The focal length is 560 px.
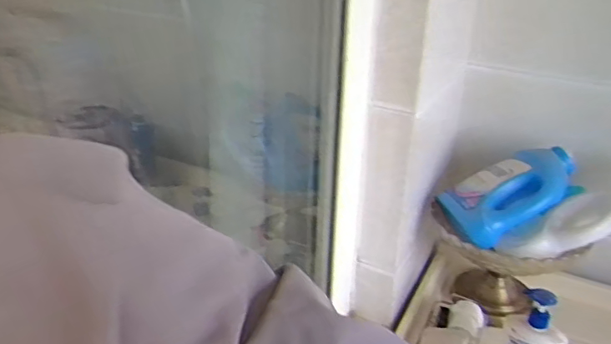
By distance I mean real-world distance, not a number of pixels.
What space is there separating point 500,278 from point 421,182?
0.868 ft

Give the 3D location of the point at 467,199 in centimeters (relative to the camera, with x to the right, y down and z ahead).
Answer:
(28.6, 5.0, 99.5)

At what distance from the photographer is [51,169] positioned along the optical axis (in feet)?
0.535

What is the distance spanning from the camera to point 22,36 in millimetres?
1532

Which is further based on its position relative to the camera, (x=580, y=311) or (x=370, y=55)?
(x=580, y=311)

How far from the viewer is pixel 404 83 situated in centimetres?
83.1

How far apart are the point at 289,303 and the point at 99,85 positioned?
1448mm

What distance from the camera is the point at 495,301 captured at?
111.2 cm

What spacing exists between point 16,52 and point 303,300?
159.3 centimetres

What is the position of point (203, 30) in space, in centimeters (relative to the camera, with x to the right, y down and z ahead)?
(-18.4, -25.5, 101.2)

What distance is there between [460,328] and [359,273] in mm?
199

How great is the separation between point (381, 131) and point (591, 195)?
1.408ft

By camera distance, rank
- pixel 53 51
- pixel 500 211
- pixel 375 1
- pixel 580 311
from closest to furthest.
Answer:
pixel 375 1 → pixel 500 211 → pixel 580 311 → pixel 53 51

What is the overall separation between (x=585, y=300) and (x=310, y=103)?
2.365 ft

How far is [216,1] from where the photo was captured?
0.952 metres

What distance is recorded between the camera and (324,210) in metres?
0.860

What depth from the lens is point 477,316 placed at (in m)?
1.029

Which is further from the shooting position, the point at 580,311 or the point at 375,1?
the point at 580,311

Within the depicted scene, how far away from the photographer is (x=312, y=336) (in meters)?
0.209

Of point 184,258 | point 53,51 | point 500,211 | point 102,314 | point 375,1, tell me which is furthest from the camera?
point 53,51

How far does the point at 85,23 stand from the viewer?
1.477 metres

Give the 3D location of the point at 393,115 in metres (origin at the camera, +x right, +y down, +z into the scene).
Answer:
(0.136, -0.087, 0.866)

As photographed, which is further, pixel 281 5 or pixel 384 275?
pixel 384 275
